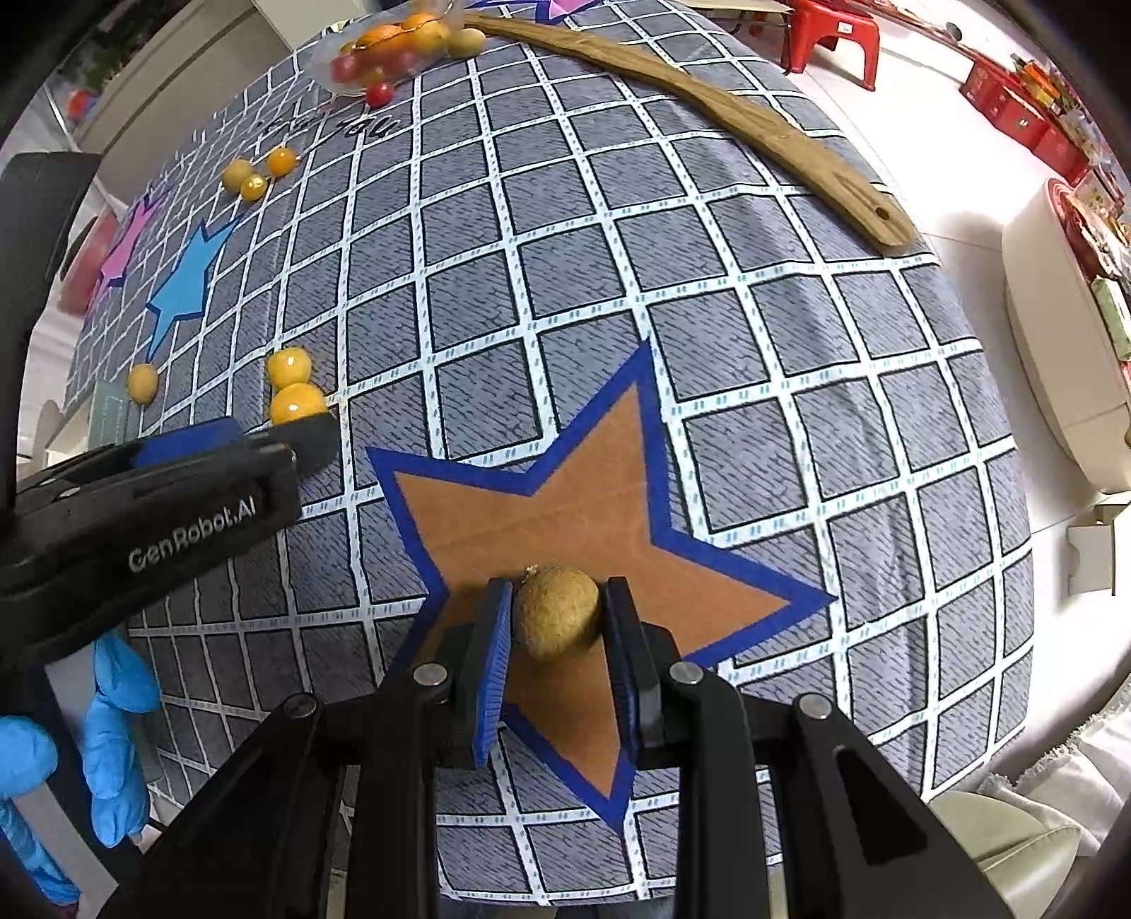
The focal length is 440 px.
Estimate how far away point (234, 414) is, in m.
0.170
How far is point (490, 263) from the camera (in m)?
0.153
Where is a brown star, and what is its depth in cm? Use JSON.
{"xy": [566, 509], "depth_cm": 13.4}
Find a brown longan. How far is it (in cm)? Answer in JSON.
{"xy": [556, 613], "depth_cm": 10.6}
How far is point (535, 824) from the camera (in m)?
0.119
